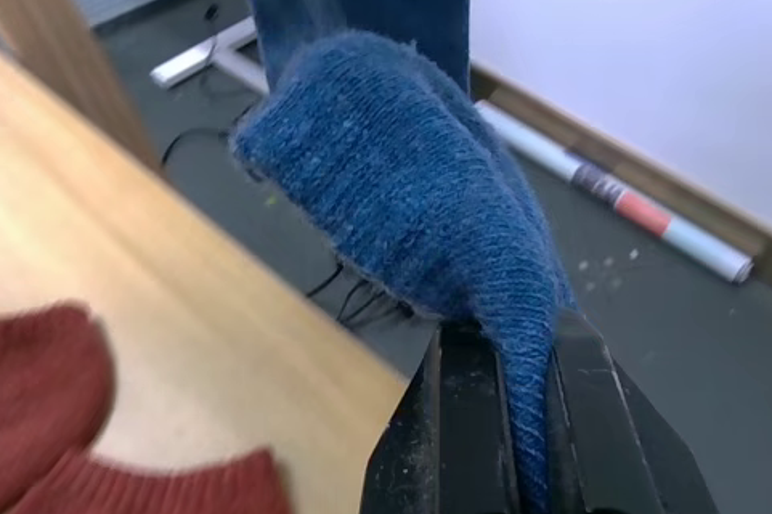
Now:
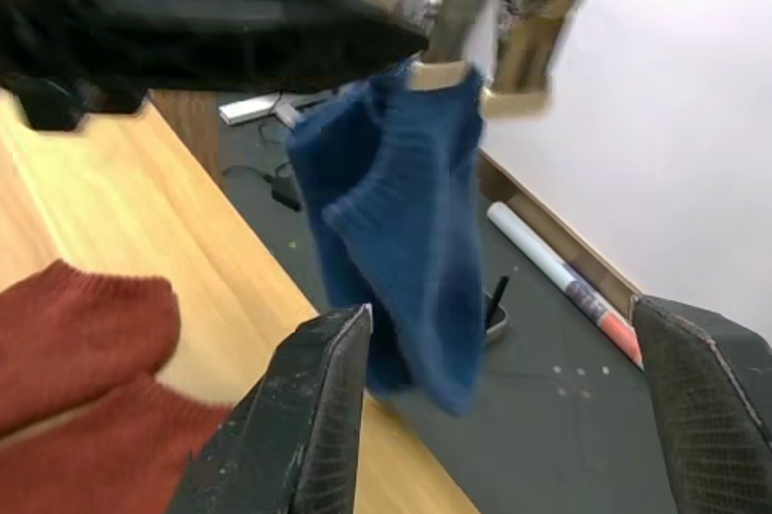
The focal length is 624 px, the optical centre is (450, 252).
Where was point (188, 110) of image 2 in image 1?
[77, 67]
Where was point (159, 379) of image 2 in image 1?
[96, 454]
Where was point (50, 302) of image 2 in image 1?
out of view
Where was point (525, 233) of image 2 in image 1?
[515, 128]
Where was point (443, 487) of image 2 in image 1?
hidden
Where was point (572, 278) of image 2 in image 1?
[577, 165]
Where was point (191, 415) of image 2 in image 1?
[152, 497]
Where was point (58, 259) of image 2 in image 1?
out of view
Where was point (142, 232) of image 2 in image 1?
[35, 242]
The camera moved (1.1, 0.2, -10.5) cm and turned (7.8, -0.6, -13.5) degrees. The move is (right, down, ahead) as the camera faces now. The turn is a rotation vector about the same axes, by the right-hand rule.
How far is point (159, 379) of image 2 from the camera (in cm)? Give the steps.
Same point in image 1: (96, 454)
Lens distortion: small
Without the rotation = (96, 454) rotated by (-7.8, 0.6, 13.5) degrees = (40, 457)
Parallax in x = 40 − 159 = -119 px
Pixels from centre = 40 − 450 = -410 px
Depth = (focal length × move right − pixels from centre × move ahead) ÷ parallax = (624 × 1.1 − (-410) × (-10.5)) ÷ (-119) = (686.4 − 4305) ÷ (-119) = -3618.6 ÷ (-119) = 30.4 cm
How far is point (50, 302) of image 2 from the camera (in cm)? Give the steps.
Same point in image 1: out of view, so can't triangulate
Estimated depth ≈ 32.4 cm
